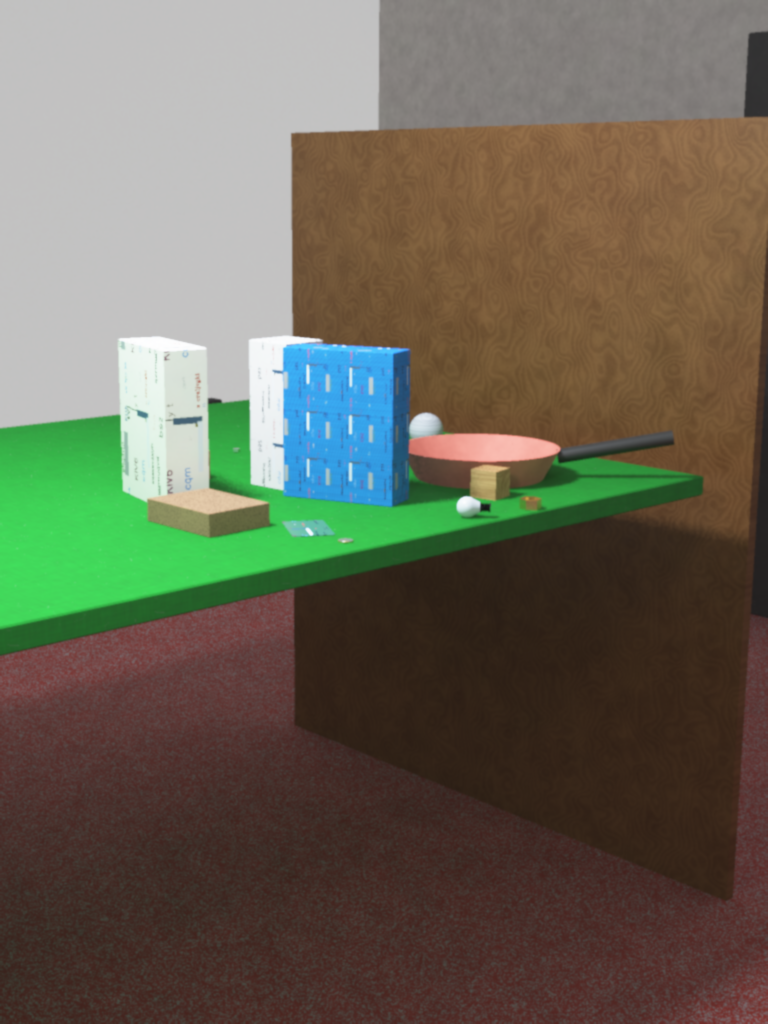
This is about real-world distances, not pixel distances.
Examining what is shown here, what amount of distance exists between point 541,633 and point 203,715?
0.966m

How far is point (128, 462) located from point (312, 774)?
3.681 ft

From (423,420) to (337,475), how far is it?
445 mm

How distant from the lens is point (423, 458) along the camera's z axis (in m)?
2.137

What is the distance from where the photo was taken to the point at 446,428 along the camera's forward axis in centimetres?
279.0

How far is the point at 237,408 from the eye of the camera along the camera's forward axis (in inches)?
113.78

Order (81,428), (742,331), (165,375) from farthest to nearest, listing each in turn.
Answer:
(81,428), (742,331), (165,375)

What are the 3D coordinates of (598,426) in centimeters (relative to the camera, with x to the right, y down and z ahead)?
(36.6, -14.6, 252.4)

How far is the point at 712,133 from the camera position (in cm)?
228.0

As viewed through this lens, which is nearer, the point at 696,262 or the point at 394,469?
the point at 394,469

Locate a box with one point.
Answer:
[208, 512]

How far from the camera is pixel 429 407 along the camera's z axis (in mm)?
2816

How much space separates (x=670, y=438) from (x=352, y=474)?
49.4cm

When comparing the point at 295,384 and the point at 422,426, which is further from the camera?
the point at 422,426

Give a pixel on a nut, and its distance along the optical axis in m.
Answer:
(530, 503), 1.988 m

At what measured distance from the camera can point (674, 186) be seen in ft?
7.690

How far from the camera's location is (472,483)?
6.785 feet

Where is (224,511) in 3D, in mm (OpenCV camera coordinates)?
(-197, -1, 1831)

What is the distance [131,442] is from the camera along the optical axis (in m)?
2.048
